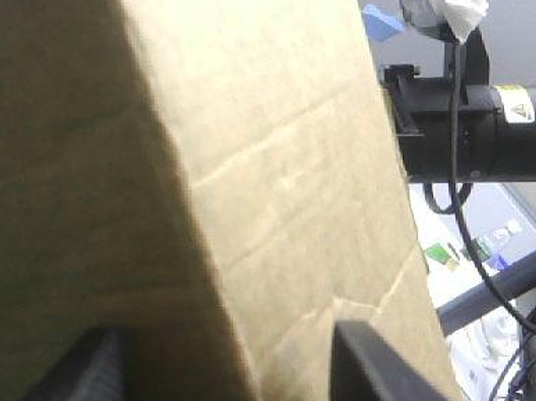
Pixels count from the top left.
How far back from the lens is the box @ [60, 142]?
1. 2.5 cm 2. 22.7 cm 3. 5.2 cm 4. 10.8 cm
4
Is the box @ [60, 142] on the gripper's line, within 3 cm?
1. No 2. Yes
1
